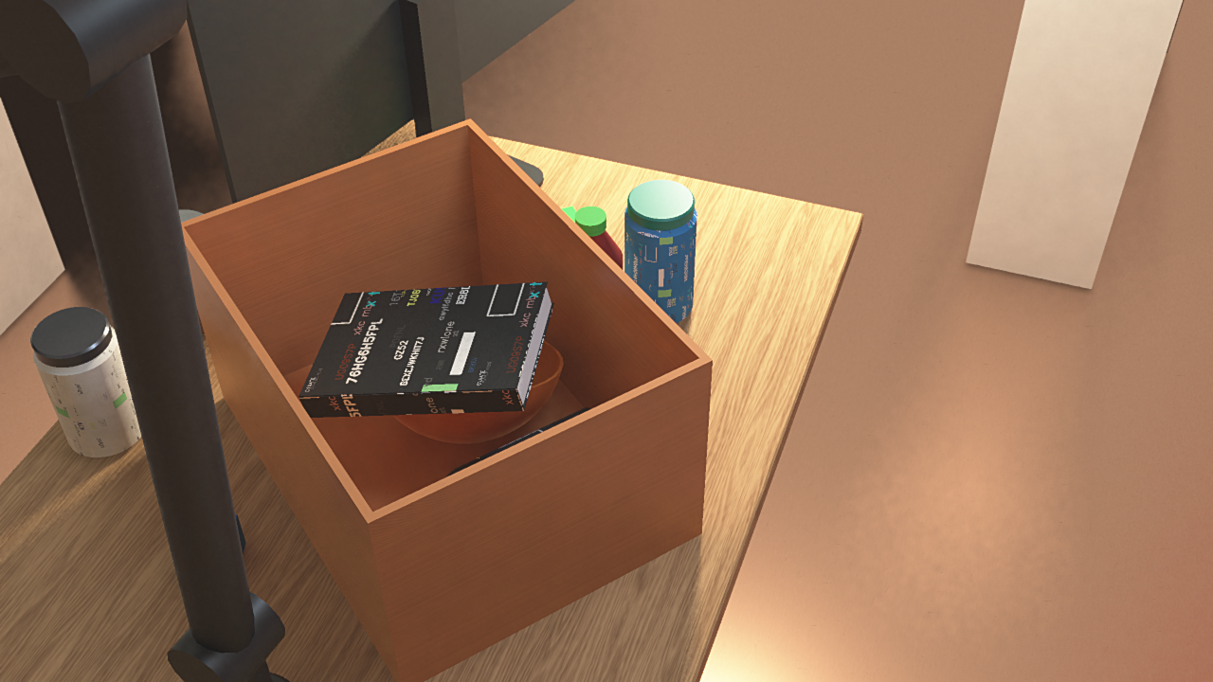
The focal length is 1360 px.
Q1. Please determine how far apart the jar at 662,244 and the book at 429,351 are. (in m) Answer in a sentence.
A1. I get 0.3 meters.

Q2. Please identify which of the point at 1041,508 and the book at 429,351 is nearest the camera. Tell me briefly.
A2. Going with the book at 429,351.

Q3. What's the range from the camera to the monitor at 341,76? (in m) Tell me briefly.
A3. Estimated at 1.3 meters.

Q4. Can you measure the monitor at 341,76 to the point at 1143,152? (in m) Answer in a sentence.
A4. That's roughly 2.2 meters.

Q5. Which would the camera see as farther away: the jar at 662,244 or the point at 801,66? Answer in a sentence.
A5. The more distant is the point at 801,66.

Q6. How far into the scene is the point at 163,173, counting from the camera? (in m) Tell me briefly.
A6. Close to 0.7 meters.

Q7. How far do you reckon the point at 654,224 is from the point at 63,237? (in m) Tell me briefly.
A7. Roughly 1.9 meters in a straight line.

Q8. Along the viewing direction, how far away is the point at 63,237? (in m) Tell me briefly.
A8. Roughly 2.8 meters.

